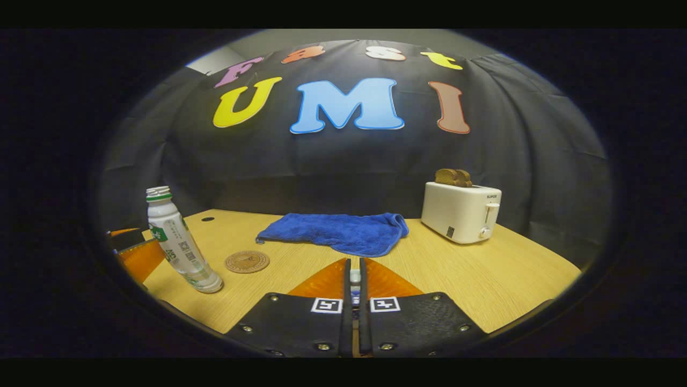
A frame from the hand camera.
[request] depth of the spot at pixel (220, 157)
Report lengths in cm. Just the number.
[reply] 61.1
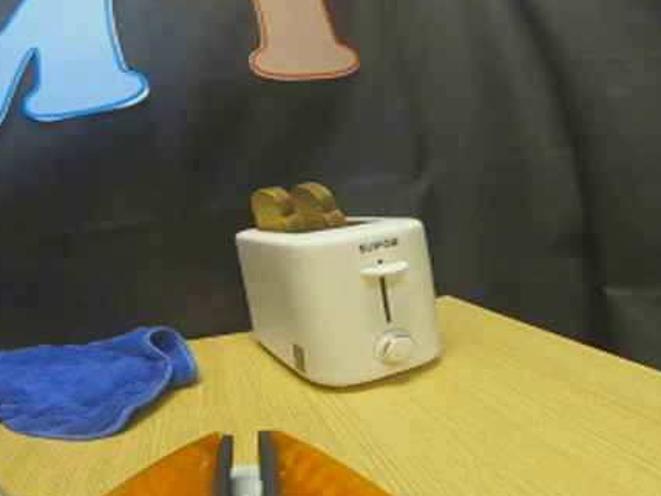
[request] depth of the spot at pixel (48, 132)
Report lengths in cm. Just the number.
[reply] 53.2
